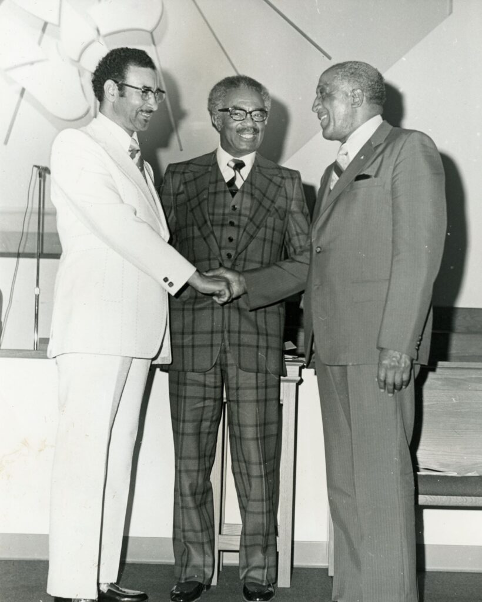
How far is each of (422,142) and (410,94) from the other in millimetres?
1815

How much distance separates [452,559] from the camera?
2.91 metres

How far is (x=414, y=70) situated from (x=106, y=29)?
5.30 ft

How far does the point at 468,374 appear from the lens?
2521mm

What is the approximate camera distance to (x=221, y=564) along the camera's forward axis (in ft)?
9.30

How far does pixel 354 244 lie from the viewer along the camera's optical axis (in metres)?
2.02

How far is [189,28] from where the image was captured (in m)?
3.66

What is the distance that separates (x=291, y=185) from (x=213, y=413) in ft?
2.87

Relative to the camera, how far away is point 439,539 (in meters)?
2.94

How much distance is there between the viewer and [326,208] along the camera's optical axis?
83.5 inches

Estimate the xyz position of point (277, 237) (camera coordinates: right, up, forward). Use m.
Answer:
(0.13, 0.23, 2.53)

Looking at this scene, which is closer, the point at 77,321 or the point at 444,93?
the point at 77,321

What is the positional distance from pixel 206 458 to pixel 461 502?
0.93m

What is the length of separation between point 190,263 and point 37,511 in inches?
51.6

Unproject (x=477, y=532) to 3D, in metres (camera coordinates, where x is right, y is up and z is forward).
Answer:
(0.99, -0.98, 2.93)

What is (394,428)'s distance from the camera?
6.32 feet

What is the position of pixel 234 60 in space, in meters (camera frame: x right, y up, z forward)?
(-0.03, 1.27, 3.67)

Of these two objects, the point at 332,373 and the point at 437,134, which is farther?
the point at 437,134

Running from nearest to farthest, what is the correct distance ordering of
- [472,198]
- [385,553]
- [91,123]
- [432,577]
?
1. [385,553]
2. [91,123]
3. [432,577]
4. [472,198]

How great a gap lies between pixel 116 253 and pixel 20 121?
6.27ft

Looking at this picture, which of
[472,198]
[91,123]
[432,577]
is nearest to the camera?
[91,123]

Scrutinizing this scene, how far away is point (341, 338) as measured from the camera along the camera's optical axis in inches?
79.8

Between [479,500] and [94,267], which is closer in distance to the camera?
[94,267]
